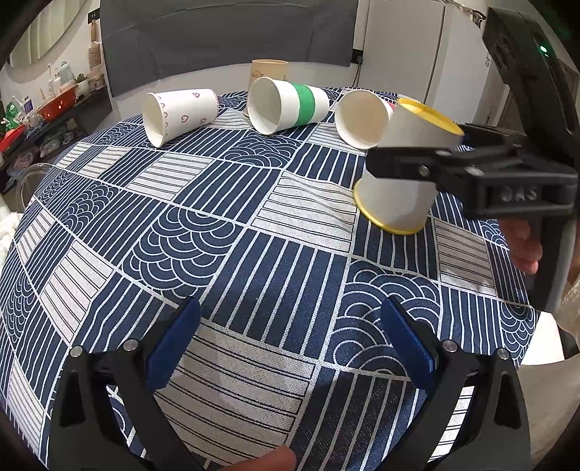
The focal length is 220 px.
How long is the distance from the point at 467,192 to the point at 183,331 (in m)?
0.135

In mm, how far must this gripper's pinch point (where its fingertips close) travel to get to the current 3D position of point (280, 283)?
8

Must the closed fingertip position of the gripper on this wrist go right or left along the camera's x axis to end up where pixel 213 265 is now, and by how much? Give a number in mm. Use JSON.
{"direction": "left", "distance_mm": 48}

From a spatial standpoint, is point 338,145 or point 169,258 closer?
point 169,258

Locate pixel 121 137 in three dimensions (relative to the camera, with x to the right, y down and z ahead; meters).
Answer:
(-0.275, -0.163, 0.264)

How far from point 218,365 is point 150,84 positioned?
102.8cm

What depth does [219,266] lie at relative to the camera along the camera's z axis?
136mm

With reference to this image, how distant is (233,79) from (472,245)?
3.306ft

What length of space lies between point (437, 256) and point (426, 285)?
1.33 inches

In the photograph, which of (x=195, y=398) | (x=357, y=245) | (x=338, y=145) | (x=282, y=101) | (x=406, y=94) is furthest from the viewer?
(x=406, y=94)

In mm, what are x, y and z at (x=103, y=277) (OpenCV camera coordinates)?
(-136, 30, 119)

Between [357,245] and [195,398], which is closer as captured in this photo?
[195,398]

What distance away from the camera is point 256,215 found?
0.166 m

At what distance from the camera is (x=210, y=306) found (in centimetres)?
11.9

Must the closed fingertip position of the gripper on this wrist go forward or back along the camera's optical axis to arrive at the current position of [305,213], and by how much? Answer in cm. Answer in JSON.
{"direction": "forward", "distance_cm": 3.9}

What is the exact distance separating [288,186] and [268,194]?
20 millimetres

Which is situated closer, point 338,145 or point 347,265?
point 347,265

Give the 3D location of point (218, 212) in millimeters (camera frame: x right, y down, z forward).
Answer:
(-54, -18, 165)

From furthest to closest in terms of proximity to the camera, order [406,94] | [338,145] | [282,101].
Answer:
[406,94], [338,145], [282,101]

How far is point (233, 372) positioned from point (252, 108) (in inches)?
11.23

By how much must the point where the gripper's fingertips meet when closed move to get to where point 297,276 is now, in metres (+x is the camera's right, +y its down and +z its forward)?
(0.005, -0.010, 0.005)

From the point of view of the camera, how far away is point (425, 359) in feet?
0.203

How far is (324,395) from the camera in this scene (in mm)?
91

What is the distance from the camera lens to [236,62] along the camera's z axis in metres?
0.714

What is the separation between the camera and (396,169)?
11.2 centimetres

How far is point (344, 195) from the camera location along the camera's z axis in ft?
0.614

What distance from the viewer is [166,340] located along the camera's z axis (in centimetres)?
7.1
